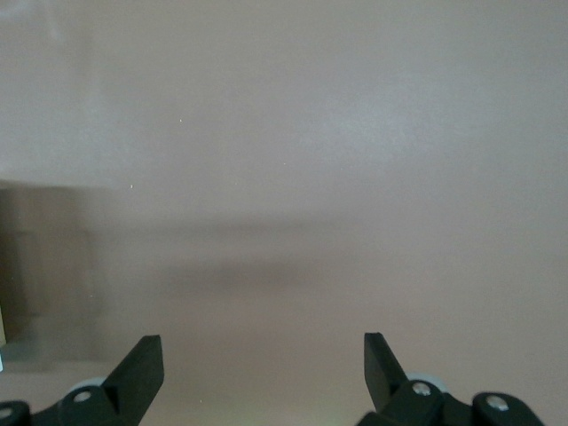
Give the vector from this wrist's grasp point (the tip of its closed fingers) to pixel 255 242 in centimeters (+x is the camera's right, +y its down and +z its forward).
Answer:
(-4.6, -0.8, 46.5)

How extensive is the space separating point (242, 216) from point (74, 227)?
338 millimetres

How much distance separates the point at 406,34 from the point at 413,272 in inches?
15.77

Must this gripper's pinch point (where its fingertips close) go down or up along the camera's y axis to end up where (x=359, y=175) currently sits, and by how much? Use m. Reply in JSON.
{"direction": "up", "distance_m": 0.127}

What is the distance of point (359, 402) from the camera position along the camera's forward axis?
0.65 m

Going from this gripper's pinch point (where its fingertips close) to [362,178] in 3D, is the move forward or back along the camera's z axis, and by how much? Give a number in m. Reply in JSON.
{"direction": "forward", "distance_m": 0.429}

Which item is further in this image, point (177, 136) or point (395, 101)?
point (177, 136)

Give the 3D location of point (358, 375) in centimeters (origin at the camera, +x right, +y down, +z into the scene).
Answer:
(13.7, 30.3, 64.1)

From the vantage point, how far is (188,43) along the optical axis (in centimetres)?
59.4

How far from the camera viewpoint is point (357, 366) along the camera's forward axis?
0.64 meters

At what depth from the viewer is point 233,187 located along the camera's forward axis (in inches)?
24.39

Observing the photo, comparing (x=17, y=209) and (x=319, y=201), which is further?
(x=17, y=209)

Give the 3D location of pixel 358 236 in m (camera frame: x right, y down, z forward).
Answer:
(0.127, 0.039, 0.606)

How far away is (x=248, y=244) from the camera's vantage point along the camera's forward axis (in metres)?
0.63

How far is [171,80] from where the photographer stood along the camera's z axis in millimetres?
606

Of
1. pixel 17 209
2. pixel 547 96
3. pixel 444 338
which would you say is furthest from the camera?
pixel 17 209

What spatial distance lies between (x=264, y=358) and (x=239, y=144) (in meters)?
0.41

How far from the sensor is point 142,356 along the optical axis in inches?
5.21

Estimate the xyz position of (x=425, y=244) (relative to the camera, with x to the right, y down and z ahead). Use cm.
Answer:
(24.2, 5.2, 59.5)

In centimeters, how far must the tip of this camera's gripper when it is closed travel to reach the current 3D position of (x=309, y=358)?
53.2

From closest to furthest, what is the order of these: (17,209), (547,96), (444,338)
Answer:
1. (547,96)
2. (444,338)
3. (17,209)

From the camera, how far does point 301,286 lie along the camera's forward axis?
0.63 meters

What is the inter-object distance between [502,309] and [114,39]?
0.84 m

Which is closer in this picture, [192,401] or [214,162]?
[214,162]

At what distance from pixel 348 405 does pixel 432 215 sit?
0.39 metres

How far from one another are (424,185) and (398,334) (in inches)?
10.66

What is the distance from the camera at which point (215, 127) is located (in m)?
0.61
